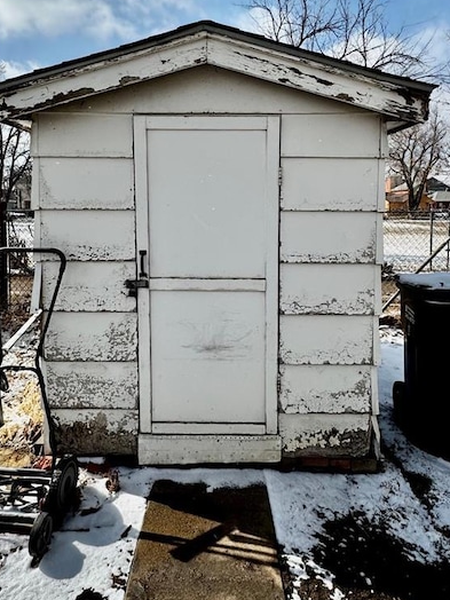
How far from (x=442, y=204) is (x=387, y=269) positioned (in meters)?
36.7

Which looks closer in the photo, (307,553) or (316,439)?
(307,553)

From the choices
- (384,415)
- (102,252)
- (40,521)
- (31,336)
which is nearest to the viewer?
(40,521)

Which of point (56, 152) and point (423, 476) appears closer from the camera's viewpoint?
point (56, 152)

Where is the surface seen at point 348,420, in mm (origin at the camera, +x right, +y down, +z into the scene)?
(814, 768, 3047)

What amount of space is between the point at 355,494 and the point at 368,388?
0.63m

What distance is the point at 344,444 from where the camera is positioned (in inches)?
122

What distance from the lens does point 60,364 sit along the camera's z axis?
2942 mm

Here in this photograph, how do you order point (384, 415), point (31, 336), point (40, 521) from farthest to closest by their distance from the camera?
point (31, 336) > point (384, 415) > point (40, 521)

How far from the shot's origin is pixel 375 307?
287 centimetres

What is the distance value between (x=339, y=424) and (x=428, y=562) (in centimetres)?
83

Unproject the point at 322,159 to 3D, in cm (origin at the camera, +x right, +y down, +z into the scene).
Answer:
(62, -90, 265)

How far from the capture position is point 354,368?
2.96 meters

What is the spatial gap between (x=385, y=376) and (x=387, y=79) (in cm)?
309

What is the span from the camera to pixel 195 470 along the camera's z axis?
307 centimetres

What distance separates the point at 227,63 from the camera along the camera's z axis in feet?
7.90

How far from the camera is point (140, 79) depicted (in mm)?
2429

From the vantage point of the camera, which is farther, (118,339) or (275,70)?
(118,339)

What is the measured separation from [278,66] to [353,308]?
5.21 ft

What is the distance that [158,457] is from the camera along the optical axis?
10.1ft

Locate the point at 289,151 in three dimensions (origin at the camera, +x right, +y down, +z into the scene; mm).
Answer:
(409, -957, 2641)

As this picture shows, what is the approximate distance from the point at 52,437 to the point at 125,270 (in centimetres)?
123

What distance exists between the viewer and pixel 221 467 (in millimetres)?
3095
